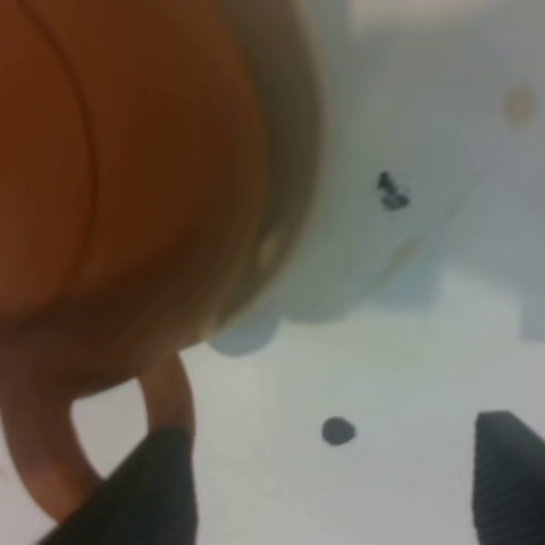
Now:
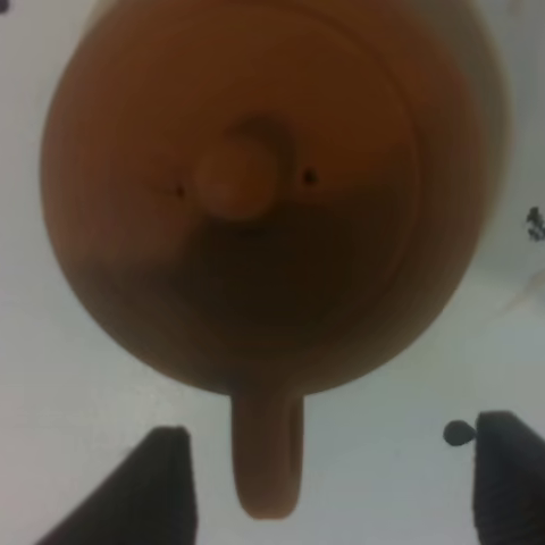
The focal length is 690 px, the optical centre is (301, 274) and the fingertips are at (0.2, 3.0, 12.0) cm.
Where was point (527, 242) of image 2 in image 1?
[382, 212]
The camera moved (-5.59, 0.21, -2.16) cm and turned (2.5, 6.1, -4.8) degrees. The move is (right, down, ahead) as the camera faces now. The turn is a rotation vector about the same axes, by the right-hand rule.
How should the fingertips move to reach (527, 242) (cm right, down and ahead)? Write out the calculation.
In image 1: (382, 212)
Lens distortion: small
Without the rotation = (382, 212) rotated by (-2.5, -6.1, 4.8) degrees = (312, 246)
Disparity in x = 312 - 527 = -215 px
Pixels from centre = 312 - 301 = 11 px
Depth = (focal length * move right - pixels from centre * move ahead) / disparity = (690 * (-5.59) - 11 * (-2.16)) / (-215) = (-3857.1 - (-23.76)) / (-215) = -3833.34 / (-215) = 17.8 cm
Right of the camera = (x - centre x) * depth / focal length = (527 - 301) * 17.8 / 690 = 5.8 cm
Down from the camera = (y - centre y) * depth / focal length = (242 - 274) * 17.8 / 690 = -0.8 cm
From the fingertips = (right, down, depth) - fingertips = (5.8, -0.8, 17.8) - (0.2, 3.0, 12.0) = (5.6, -3.8, 5.8) cm
If I closed now, would that point be between the fingertips? no
